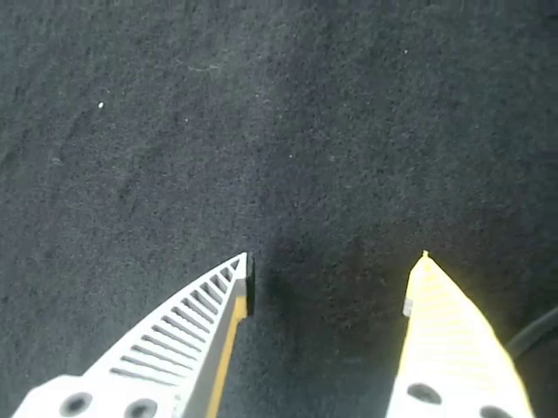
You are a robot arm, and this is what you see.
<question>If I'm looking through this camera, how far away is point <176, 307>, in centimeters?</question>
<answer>10.0 centimeters.</answer>
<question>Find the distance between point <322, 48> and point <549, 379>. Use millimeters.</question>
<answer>122 millimeters.</answer>
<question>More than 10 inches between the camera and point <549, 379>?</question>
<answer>Nope.</answer>
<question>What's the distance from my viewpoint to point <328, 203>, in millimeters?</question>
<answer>132 millimeters.</answer>
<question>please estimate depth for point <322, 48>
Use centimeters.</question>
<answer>13.3 centimeters.</answer>
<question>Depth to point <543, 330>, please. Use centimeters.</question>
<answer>11.4 centimeters.</answer>
